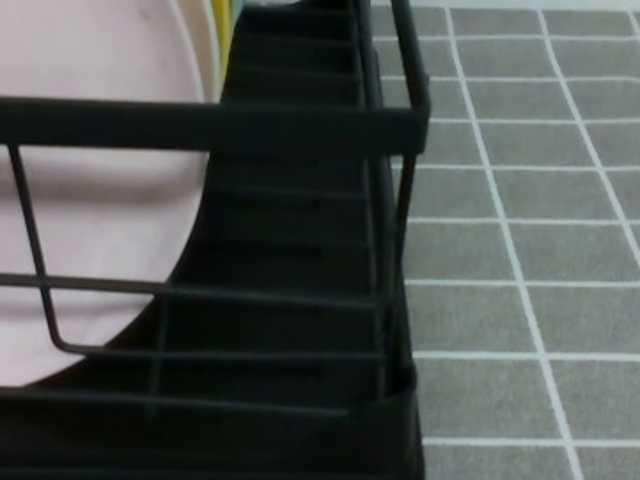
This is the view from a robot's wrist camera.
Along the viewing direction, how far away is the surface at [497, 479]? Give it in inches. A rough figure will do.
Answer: Its depth is about 13 in.
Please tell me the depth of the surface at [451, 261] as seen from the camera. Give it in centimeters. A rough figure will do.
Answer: Depth: 42 cm.
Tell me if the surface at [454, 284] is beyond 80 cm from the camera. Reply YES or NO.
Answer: NO
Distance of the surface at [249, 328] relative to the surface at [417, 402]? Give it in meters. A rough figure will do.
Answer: roughly 0.06 m
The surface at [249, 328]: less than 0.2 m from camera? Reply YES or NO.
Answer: NO
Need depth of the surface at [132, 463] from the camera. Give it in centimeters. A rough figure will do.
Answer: Looks like 31 cm.
